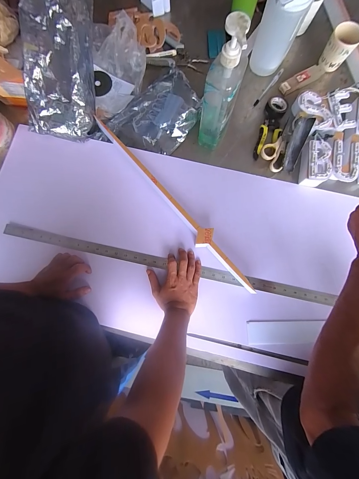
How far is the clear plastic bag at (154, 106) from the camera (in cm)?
60.1
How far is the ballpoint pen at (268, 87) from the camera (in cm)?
63.8
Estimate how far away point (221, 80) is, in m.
0.445
